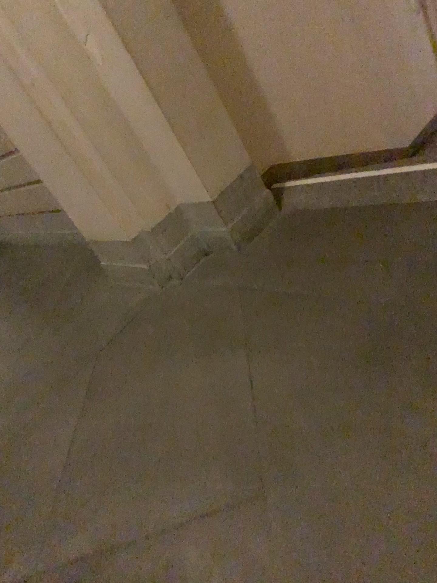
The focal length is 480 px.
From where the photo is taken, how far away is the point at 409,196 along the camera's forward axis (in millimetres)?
2320

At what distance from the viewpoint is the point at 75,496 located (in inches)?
68.6

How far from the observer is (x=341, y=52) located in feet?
11.8

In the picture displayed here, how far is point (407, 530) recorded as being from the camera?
1.11 meters

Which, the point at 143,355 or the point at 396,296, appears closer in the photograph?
the point at 396,296

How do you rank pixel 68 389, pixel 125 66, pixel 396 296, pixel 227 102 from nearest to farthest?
pixel 396 296
pixel 125 66
pixel 68 389
pixel 227 102

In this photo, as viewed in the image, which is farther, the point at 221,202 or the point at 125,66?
the point at 221,202

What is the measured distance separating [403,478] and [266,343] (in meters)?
0.78

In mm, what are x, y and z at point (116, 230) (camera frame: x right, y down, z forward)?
(-559, -306, 2670)

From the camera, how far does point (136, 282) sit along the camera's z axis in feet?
9.97

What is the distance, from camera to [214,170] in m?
2.50

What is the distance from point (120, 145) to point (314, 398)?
1636mm

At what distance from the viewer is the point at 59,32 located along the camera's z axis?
7.21ft

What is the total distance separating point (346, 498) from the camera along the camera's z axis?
1.24 m

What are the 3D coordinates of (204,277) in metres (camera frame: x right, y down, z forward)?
(-0.07, -0.04, 2.61)

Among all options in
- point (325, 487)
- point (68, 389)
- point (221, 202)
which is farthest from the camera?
point (221, 202)

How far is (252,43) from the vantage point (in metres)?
3.03

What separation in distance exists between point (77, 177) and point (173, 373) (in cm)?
120

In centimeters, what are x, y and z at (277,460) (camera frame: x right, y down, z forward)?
(18, 52, 144)

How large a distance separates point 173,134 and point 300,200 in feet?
2.78

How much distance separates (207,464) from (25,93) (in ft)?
6.18

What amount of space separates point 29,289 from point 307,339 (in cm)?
298

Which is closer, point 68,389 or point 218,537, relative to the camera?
point 218,537
